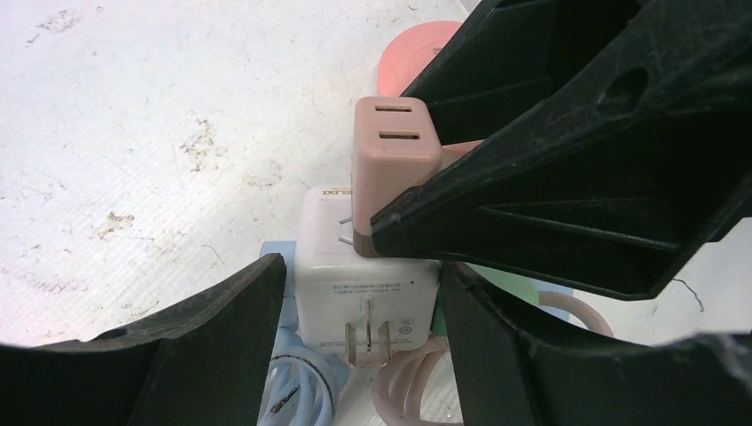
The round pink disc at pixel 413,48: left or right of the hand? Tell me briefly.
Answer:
right
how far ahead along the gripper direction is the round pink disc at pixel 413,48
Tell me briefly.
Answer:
The round pink disc at pixel 413,48 is 15.9cm ahead.
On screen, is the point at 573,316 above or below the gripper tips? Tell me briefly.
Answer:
The point at 573,316 appears below the gripper tips in the photo.
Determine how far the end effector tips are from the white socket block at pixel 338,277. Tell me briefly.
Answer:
About 1.4cm from the white socket block at pixel 338,277.
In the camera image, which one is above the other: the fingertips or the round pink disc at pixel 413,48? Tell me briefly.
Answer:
In the camera image, the round pink disc at pixel 413,48 is above the fingertips.
